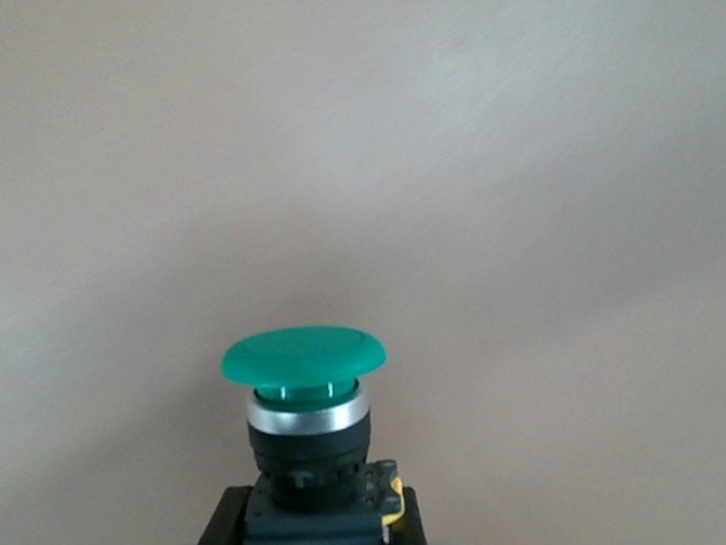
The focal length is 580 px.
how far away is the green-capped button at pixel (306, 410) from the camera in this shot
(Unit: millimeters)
That's 136 millimetres.
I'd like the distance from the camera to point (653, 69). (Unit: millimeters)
Looks like 275 millimetres.
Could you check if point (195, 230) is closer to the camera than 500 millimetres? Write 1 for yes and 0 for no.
1
